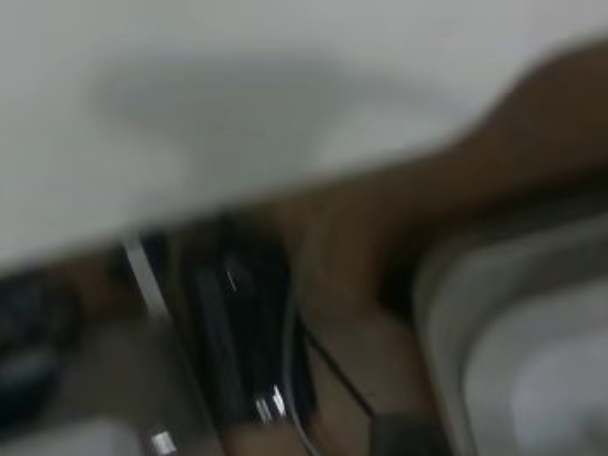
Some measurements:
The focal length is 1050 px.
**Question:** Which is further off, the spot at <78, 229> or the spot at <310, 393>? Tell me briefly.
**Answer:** The spot at <310, 393> sits farther back.

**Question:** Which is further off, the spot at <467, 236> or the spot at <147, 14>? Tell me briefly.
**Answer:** The spot at <467, 236> sits farther back.

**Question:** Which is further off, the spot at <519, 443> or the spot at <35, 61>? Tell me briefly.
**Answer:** The spot at <519, 443> sits farther back.

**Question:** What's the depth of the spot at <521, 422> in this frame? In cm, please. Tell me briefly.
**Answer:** Around 88.3 cm.

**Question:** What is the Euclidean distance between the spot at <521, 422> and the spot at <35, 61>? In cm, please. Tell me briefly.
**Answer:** About 58.6 cm, straight-line.

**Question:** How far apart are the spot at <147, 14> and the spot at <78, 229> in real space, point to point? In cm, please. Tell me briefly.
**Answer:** Best guess: 9.4 cm.

